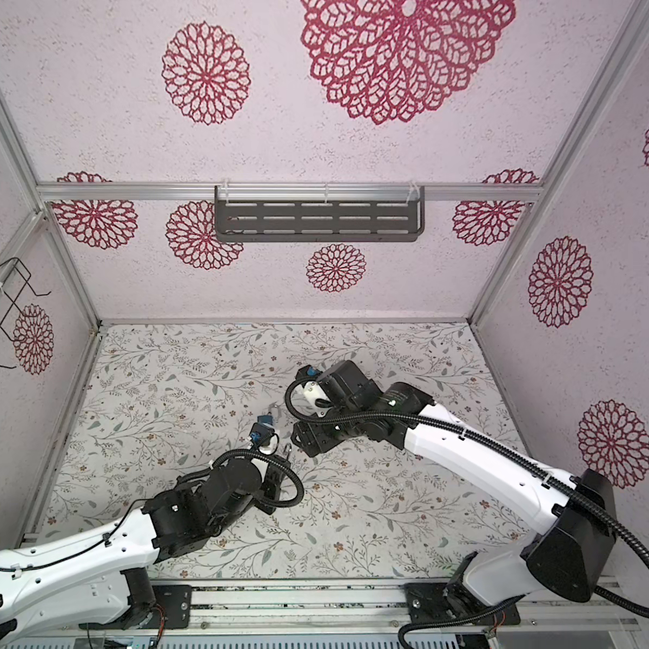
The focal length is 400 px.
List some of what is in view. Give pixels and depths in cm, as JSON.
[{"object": "aluminium base rail", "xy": [359, 607], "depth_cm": 76.6}]
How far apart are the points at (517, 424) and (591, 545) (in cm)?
72.5
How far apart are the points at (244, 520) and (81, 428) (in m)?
0.473
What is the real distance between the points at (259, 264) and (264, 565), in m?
0.754
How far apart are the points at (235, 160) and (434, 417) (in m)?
0.716
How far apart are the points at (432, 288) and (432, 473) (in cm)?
56.5
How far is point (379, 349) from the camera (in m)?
1.169
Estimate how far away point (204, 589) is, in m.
0.785
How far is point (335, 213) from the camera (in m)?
0.956
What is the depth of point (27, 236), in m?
0.894
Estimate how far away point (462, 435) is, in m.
0.498
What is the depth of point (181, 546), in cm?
53.3
